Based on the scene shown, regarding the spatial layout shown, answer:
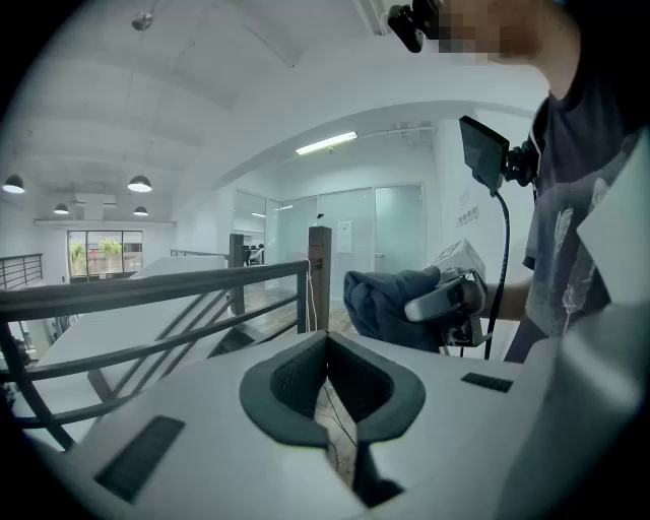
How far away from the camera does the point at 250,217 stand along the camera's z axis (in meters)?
3.321

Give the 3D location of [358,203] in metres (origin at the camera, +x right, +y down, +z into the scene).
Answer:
(0.613, -1.058, 2.845)

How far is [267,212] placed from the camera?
11.820 feet

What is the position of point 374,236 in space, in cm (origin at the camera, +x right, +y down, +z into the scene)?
(87.5, -40.3, 271.5)

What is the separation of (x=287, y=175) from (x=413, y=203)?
3.097 metres

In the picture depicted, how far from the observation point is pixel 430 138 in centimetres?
205.3

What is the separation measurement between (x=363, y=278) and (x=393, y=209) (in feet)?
9.136

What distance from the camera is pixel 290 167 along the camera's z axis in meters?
3.608

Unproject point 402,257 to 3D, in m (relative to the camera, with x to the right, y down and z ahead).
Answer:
(1.319, -0.012, 2.492)

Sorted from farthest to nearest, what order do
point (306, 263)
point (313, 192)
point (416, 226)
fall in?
point (313, 192)
point (416, 226)
point (306, 263)

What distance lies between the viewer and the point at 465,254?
0.561 ft

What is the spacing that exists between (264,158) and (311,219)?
1854 mm

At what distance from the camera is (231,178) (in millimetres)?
1989

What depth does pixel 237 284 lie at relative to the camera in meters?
0.569

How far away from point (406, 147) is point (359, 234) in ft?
6.247

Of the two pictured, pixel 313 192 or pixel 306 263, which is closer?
pixel 306 263

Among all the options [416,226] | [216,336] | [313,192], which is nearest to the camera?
[216,336]

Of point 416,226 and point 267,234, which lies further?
point 267,234

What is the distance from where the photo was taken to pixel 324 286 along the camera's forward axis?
1.226 meters

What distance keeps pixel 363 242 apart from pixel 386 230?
0.482 meters

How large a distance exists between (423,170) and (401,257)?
1610 mm

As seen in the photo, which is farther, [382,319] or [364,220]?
[364,220]

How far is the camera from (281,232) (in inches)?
151.76
